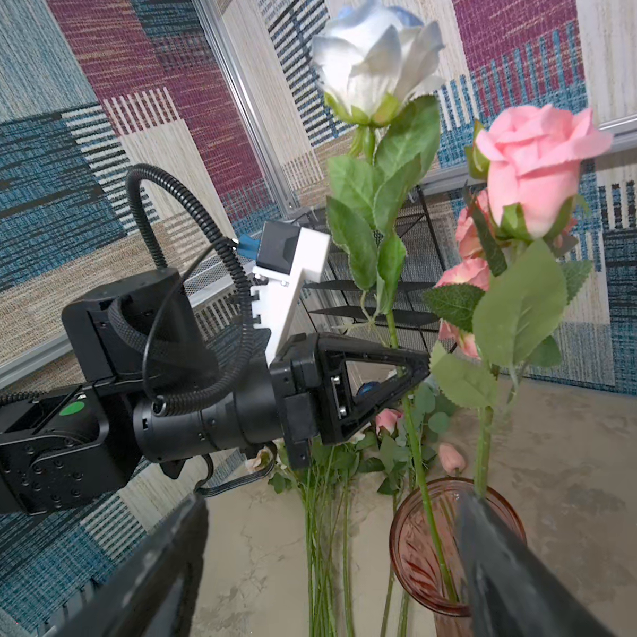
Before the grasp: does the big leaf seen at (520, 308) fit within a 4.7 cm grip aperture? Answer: no
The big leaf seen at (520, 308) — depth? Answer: approximately 8.3 in
